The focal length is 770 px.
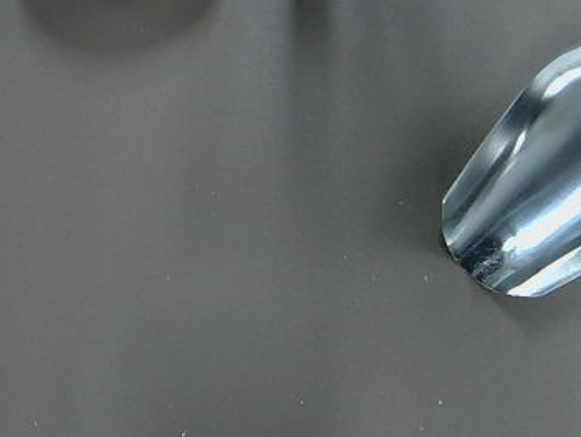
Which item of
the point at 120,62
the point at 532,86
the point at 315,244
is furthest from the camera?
the point at 120,62

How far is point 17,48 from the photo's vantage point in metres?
0.47

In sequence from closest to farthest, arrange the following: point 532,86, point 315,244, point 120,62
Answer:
1. point 532,86
2. point 315,244
3. point 120,62

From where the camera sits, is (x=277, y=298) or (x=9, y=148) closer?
(x=277, y=298)

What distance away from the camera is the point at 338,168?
43.8cm

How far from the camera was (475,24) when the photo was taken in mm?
450

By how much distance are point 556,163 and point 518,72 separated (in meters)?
0.07

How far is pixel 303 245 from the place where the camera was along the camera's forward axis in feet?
1.41

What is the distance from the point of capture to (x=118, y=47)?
46.2 cm

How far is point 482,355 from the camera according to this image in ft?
1.35

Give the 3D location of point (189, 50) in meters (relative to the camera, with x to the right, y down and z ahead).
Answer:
(-0.062, -0.103, 0.458)

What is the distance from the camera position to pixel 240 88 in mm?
451

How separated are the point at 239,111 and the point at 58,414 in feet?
0.65

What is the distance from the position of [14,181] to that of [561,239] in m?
0.31

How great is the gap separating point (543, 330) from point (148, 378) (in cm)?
20.9

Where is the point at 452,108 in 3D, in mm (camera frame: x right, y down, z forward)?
(92, -63, 441)

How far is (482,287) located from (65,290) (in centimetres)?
22.9

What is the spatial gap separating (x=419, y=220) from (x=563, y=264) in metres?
0.07

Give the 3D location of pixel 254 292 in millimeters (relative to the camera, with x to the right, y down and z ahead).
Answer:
(-20, 40, 426)

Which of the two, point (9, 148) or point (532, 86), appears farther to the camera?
point (9, 148)

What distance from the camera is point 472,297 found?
16.49 inches

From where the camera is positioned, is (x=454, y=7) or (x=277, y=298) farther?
(x=454, y=7)

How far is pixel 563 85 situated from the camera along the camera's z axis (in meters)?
0.40
